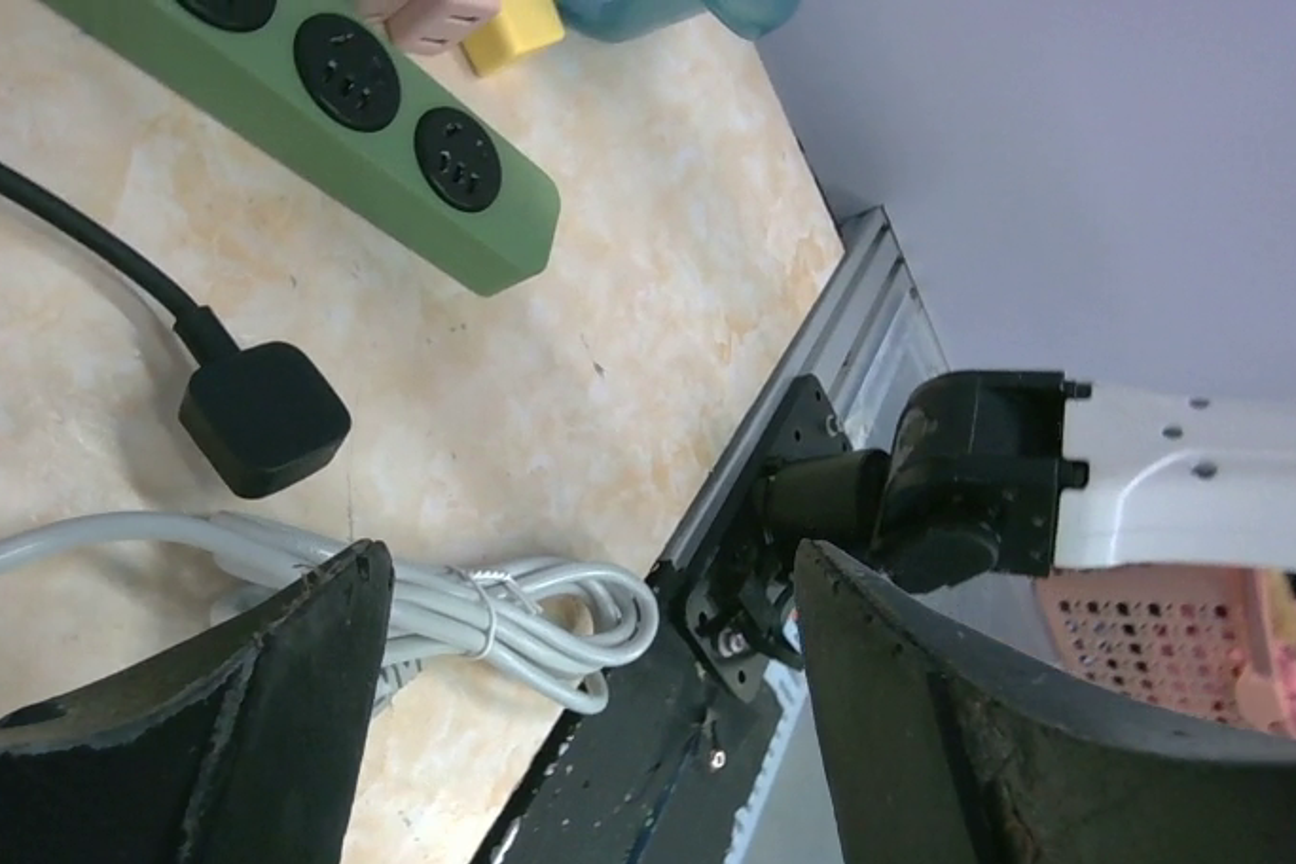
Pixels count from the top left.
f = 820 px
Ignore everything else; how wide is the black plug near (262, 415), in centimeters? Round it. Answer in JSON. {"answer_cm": 4}
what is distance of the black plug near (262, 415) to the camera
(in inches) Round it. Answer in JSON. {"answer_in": 8}
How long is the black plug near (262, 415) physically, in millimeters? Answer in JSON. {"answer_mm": 53}
